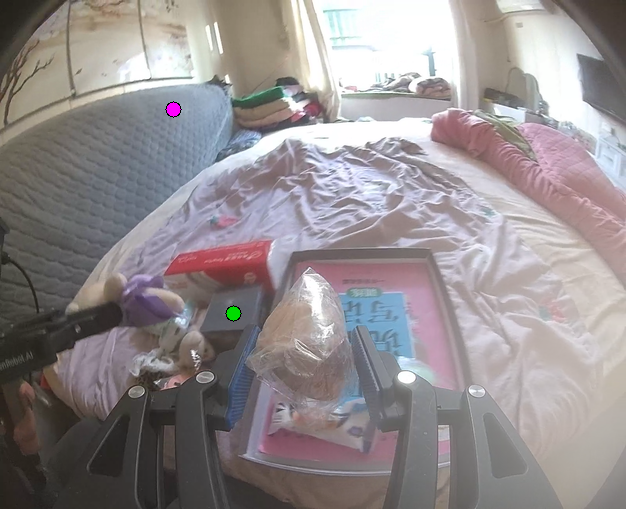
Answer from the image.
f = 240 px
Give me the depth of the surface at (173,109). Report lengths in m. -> 0.927
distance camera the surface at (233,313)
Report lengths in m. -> 0.274
